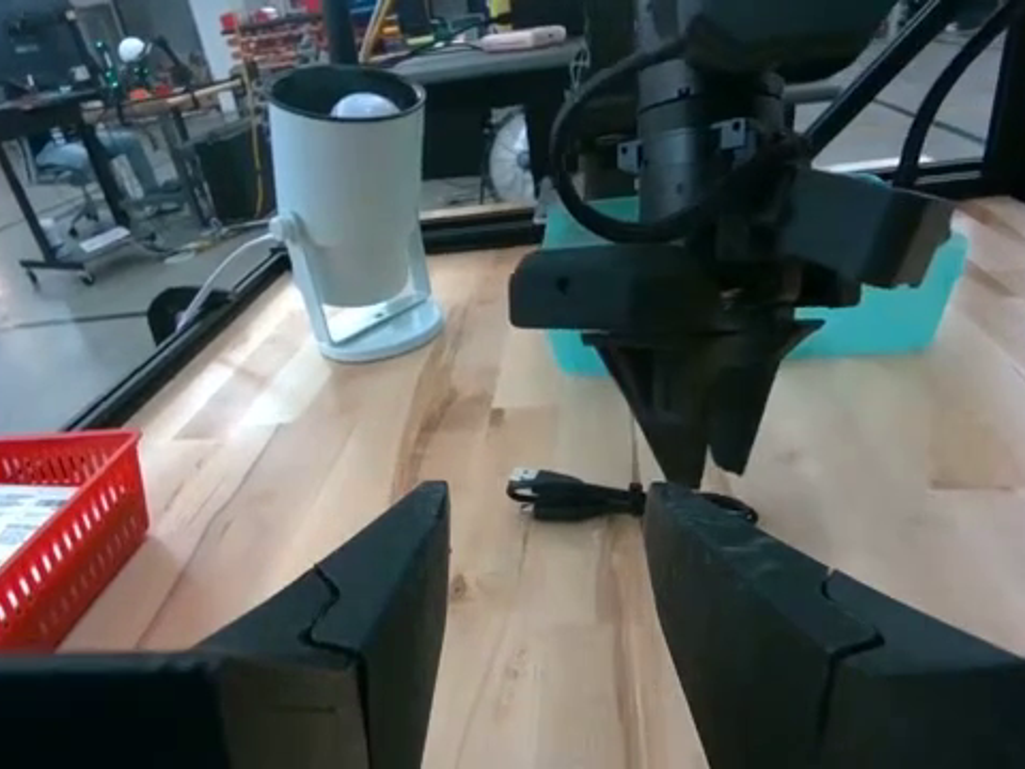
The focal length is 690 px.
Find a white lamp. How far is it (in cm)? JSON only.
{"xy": [344, 110], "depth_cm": 57.1}
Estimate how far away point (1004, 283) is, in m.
0.64
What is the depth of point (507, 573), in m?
0.40
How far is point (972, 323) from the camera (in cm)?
57.8
